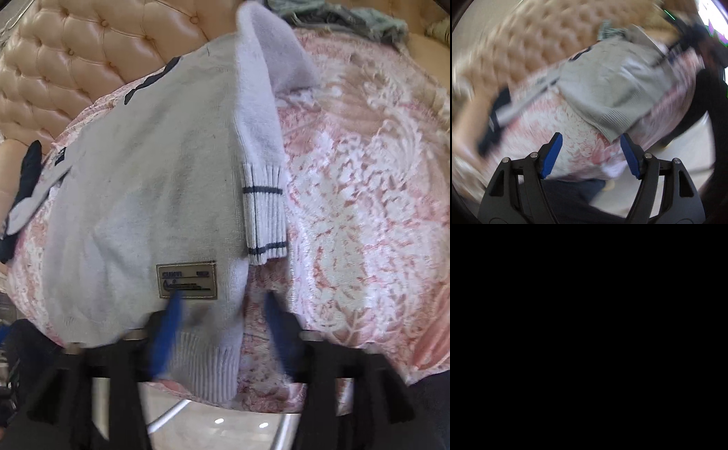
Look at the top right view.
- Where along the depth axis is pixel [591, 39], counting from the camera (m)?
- Pixel [591, 39] lies at roughly 0.633 meters from the camera.
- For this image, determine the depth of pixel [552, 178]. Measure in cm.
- Pixel [552, 178] is at a depth of 21.7 centimeters.
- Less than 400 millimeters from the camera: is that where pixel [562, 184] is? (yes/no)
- yes
